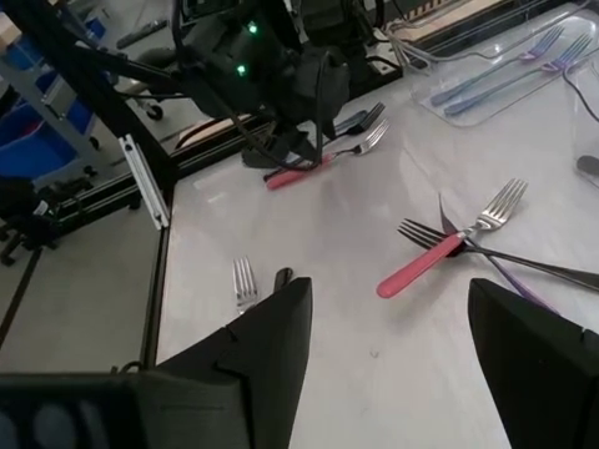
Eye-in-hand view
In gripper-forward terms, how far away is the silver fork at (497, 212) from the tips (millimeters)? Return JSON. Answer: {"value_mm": 307}
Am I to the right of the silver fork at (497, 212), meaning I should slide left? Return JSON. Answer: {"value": false}
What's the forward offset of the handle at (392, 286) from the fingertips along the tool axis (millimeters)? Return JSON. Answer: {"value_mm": 228}
